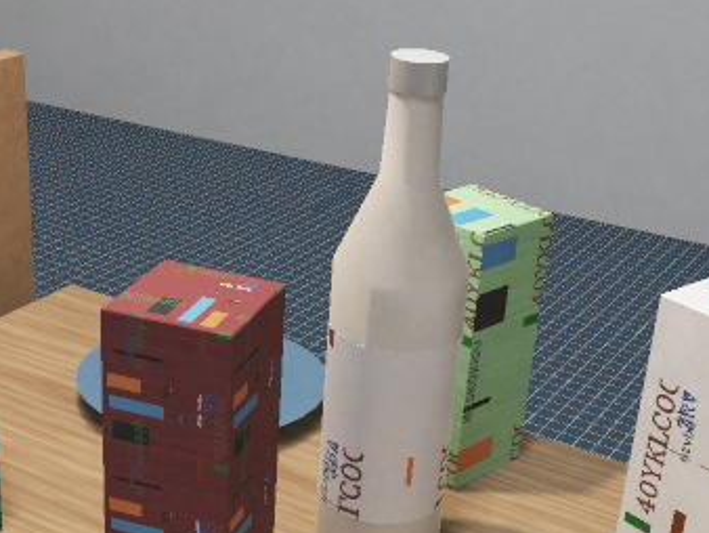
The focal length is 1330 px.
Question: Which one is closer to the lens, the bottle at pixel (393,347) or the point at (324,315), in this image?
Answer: bottle at pixel (393,347)

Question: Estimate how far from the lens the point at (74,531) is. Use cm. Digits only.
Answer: 80.1

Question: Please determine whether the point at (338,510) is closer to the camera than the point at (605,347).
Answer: Yes

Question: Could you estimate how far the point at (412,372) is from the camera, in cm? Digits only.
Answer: 72.4

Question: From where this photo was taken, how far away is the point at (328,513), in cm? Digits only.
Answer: 77.7

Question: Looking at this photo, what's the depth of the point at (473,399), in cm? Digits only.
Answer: 85.5

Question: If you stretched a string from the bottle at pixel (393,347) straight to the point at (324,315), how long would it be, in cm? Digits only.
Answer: 202.6

